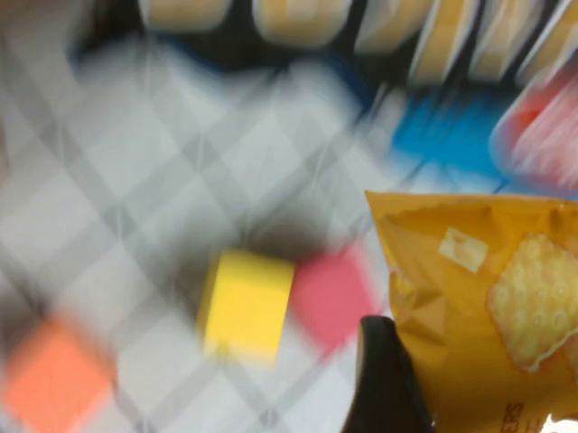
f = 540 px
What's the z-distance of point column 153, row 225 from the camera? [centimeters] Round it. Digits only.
29
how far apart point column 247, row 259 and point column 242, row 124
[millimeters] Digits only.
74
